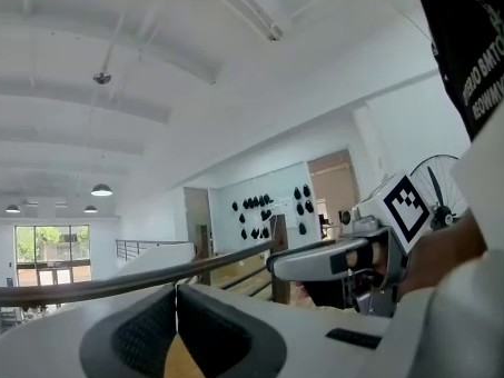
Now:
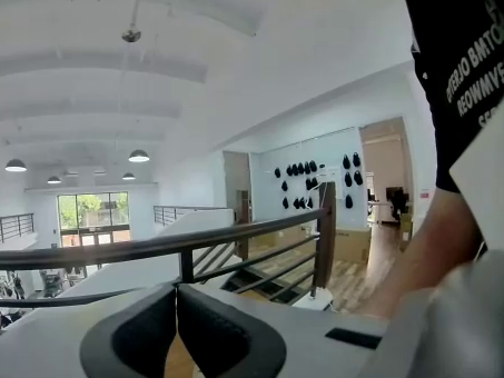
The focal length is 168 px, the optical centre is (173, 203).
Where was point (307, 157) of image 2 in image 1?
[261, 191]
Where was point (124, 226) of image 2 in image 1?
[84, 261]
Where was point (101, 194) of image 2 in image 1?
[61, 226]
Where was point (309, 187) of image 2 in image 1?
[264, 218]
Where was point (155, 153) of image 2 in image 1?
[118, 188]
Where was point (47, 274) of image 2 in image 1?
[2, 311]
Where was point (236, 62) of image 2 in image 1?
[196, 107]
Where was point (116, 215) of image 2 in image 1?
[76, 249]
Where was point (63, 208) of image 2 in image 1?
[21, 239]
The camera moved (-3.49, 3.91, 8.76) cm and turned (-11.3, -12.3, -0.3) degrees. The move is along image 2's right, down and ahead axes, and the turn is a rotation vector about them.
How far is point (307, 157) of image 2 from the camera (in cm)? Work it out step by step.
In image 1: (261, 191)
Lens distortion: too large to triangulate
Estimated depth: about 297.4 cm
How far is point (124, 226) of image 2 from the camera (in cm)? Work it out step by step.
In image 1: (84, 261)
Lens distortion: too large to triangulate
Estimated depth: about 666.4 cm
